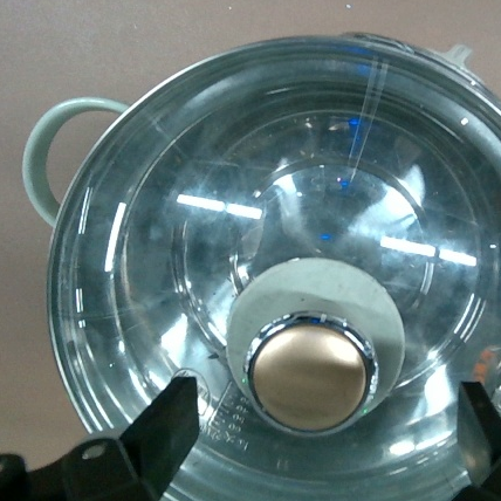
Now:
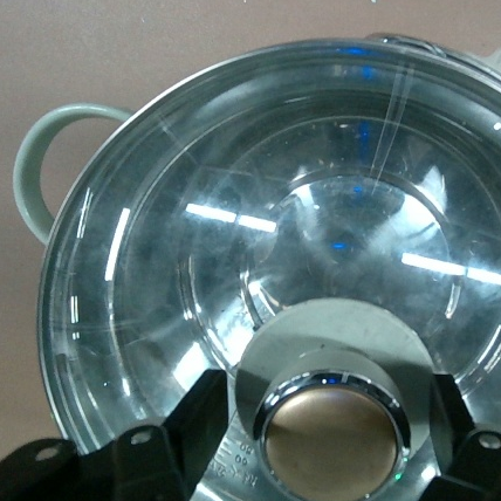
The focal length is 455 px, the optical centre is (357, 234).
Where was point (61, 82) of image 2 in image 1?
[59, 85]
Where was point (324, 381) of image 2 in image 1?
[305, 321]
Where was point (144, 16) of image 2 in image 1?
[136, 23]
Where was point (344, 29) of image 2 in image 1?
[322, 33]
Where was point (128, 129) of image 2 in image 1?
[127, 119]
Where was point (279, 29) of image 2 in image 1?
[262, 33]
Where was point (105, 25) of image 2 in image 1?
[100, 31]
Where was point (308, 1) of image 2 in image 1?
[288, 7]
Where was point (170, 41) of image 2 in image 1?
[161, 45]
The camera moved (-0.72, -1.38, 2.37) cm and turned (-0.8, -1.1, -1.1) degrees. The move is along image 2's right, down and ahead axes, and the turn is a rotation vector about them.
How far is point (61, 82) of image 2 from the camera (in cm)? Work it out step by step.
Match in image 1: (59, 85)
Lens distortion: small
Corrected for the turn = (59, 85) rotated by (0.8, 1.1, 1.1) degrees = (73, 74)
Disparity in x = 73 - 61 = 12 px
Pixels from centre = 73 - 357 = -284 px
Depth = (focal length * move right - pixels from centre * move ahead) / disparity = (455 * (-0.72) - (-284) * 2.37) / 12 = (-327.6 - (-673.08)) / 12 = 345.48 / 12 = 28.8 cm
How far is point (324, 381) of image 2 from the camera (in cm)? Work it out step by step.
Match in image 1: (305, 321)
Lens distortion: small
Corrected for the turn = (305, 321) rotated by (0.8, 1.1, 1.1) degrees = (312, 313)
Disparity in y = 313 - 381 = -68 px
Pixels from centre = 313 - 234 = 79 px
Depth = (focal length * move down - pixels from centre * move ahead) / disparity = (455 * (-1.38) - 79 * 2.37) / (-68) = (-627.9 - 187.23) / (-68) = -815.13 / (-68) = 12.0 cm
